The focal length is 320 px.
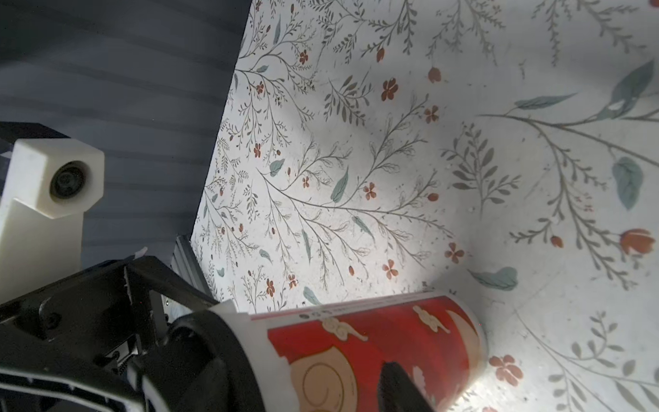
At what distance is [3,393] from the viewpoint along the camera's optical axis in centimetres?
12.5

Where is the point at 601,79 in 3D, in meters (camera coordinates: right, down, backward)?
(0.136, -0.060, -0.171)

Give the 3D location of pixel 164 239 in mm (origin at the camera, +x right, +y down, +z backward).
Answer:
(-324, 61, -613)

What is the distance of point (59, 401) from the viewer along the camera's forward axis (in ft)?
0.46

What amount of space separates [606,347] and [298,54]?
330mm

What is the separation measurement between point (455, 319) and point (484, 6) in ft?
0.60

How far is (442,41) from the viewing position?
23.1 cm

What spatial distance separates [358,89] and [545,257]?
184mm

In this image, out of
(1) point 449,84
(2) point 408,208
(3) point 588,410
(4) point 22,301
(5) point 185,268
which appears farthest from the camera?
(5) point 185,268

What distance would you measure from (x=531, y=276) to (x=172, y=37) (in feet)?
1.64

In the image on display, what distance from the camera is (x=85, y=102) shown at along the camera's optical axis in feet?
1.40

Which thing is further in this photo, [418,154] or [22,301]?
[418,154]

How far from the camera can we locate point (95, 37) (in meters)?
0.40

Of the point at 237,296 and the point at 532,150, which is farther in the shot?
the point at 237,296

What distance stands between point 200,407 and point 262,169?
0.34 meters

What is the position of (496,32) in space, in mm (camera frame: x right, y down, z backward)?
(103, -101, -206)

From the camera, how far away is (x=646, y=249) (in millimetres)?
160

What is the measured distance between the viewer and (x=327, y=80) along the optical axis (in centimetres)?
31.6

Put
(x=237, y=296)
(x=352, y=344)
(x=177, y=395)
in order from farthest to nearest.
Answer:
(x=237, y=296) > (x=352, y=344) > (x=177, y=395)

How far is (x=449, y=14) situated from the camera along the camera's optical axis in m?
0.23

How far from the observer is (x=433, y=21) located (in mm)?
235

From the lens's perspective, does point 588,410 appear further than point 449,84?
No

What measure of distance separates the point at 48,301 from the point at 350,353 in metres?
0.15
